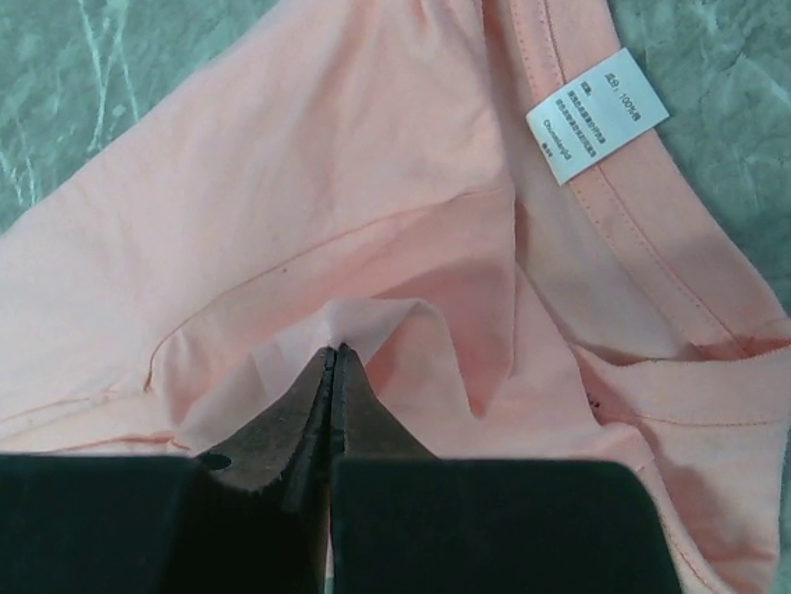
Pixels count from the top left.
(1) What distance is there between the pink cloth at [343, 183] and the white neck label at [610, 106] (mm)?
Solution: 97
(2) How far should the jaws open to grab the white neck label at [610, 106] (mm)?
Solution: 24
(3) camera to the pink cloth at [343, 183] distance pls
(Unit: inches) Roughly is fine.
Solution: 8
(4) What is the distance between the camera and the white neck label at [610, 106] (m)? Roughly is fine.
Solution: 0.16
